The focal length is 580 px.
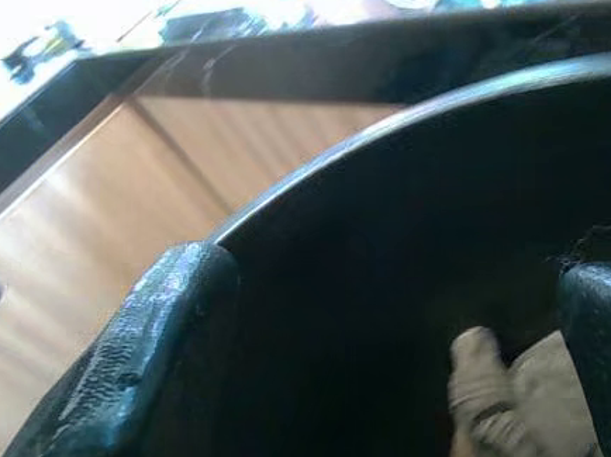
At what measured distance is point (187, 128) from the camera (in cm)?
106.8

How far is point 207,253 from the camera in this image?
0.307 feet

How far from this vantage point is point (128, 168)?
1161 mm

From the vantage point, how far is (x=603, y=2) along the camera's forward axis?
337 millimetres

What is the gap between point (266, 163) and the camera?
3.152 feet

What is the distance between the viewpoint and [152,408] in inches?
2.48

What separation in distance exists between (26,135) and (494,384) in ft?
3.31

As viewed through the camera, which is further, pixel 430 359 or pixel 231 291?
pixel 430 359

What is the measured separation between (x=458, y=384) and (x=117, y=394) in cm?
24.6

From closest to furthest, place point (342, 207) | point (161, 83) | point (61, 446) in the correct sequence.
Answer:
1. point (61, 446)
2. point (342, 207)
3. point (161, 83)

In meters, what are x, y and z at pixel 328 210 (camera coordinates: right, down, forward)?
(0.010, -0.008, 0.246)

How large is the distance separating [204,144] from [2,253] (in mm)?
412

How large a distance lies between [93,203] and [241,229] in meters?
0.98

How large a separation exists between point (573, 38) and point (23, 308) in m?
1.07

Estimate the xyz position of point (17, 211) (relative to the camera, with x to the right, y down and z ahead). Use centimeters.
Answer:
(-51.6, -3.1, 107.0)

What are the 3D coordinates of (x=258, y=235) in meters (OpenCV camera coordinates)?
(-0.019, 0.003, 0.243)

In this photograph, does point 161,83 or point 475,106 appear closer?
point 475,106

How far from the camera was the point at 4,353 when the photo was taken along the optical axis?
1.12 m

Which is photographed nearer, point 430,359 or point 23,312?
point 430,359

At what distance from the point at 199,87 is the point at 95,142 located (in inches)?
12.48

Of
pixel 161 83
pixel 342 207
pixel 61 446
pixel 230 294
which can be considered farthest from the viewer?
pixel 161 83

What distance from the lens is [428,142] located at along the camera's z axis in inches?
8.84

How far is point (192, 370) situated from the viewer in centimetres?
7.5
